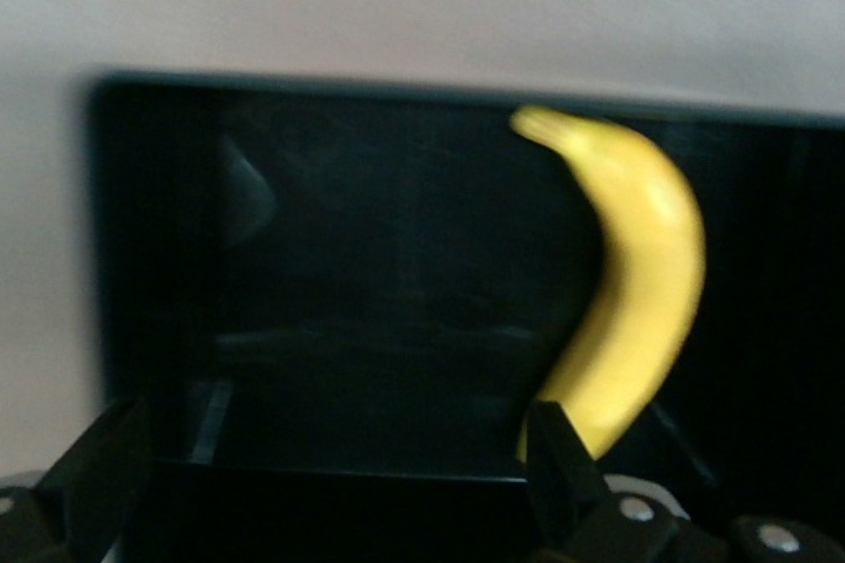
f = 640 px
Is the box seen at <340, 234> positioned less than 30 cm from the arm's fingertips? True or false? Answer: true
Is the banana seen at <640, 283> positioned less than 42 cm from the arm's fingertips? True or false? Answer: true
